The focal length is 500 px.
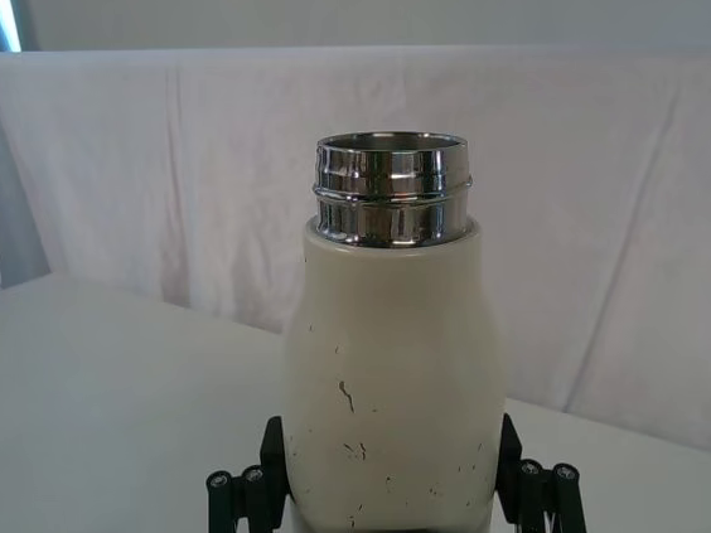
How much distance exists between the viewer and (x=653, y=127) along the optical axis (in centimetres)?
38.8

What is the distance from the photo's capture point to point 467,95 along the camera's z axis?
45.3 centimetres

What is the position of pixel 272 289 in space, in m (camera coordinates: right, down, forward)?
(-0.105, 0.029, 0.637)

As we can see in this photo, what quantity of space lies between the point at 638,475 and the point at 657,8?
513 millimetres

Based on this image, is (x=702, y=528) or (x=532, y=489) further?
(x=702, y=528)

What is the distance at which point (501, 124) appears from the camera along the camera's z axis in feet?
1.460

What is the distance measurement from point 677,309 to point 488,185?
19.5cm

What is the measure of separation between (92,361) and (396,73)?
42.7 centimetres

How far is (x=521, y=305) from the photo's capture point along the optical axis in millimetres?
480

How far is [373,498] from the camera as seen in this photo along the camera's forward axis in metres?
0.140

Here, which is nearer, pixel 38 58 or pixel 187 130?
pixel 187 130

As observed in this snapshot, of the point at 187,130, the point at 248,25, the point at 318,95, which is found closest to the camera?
the point at 318,95

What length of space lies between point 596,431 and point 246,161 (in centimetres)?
46.8

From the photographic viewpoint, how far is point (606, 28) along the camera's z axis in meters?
0.591

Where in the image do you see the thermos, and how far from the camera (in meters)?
(391,339), 0.126 meters

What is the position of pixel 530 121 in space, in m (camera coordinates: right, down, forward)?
(0.154, -0.128, 0.432)

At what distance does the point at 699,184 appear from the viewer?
384mm

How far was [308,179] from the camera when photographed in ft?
1.854
